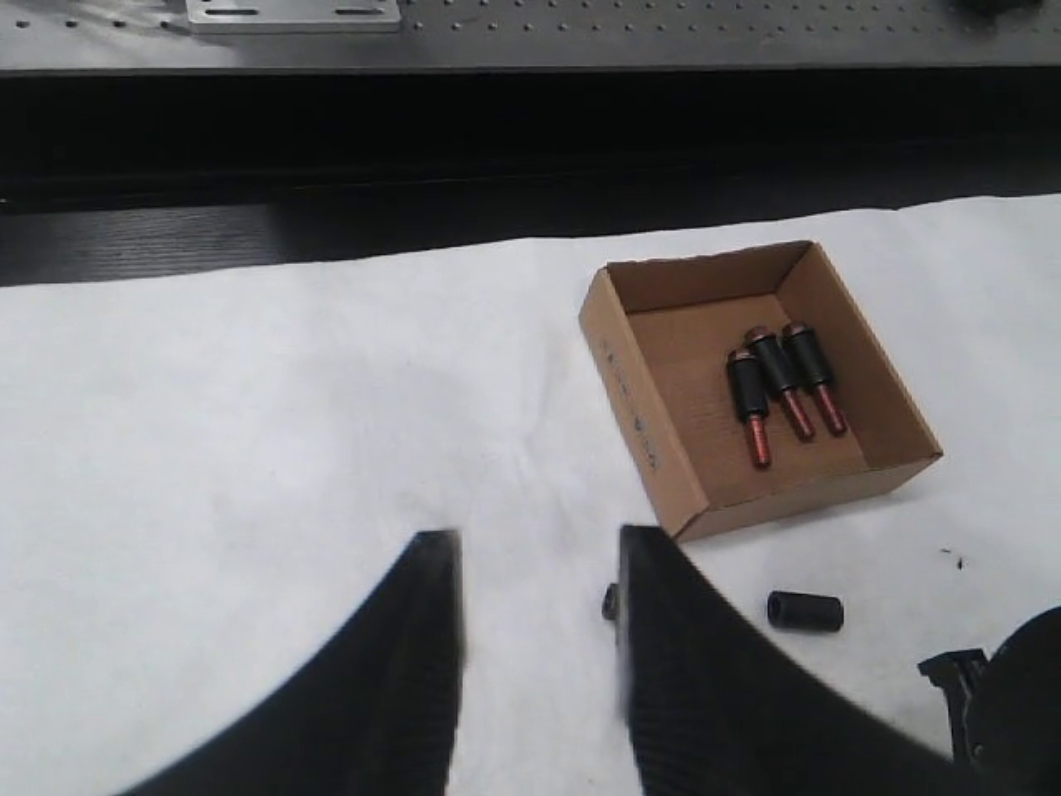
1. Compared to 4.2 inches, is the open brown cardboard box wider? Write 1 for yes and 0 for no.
1
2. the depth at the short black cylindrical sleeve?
Approximately 16.3 inches.
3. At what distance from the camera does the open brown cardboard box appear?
Its depth is about 17.7 inches.
